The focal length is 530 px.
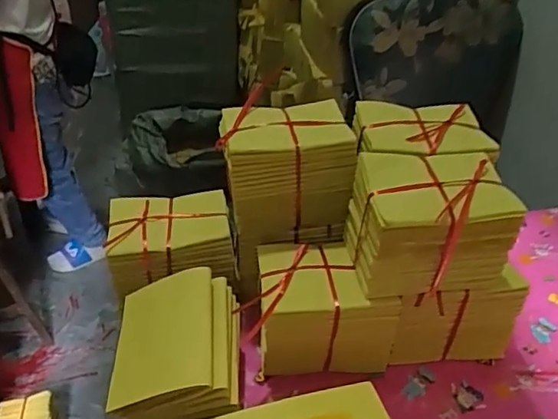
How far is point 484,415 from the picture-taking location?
63.9 cm

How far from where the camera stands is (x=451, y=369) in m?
0.691

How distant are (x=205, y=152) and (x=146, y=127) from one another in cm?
32.9

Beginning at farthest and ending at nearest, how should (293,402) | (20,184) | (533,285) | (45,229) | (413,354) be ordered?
(45,229) → (20,184) → (533,285) → (413,354) → (293,402)

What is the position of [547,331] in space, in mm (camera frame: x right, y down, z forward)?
(381, 172, 747)

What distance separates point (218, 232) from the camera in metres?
0.691

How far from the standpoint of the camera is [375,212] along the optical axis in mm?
576

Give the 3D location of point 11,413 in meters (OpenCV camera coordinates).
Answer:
(-0.646, 0.492, 1.274)

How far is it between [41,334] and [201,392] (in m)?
1.274

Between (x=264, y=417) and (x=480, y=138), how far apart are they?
0.413 metres

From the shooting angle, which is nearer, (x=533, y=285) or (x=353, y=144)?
(x=353, y=144)

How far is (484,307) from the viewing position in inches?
25.53

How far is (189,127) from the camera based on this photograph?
216.7 cm

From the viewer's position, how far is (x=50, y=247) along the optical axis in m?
1.929

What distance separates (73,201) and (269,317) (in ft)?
4.466

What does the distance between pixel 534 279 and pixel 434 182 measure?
373 mm

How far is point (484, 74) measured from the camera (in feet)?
4.548

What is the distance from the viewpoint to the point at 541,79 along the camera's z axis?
4.740 ft

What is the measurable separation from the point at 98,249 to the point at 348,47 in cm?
110.7

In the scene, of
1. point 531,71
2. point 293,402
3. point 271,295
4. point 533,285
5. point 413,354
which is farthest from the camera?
point 531,71

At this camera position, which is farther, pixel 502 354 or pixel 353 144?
pixel 502 354

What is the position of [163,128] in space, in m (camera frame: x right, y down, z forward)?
(-0.482, -0.338, 2.202)
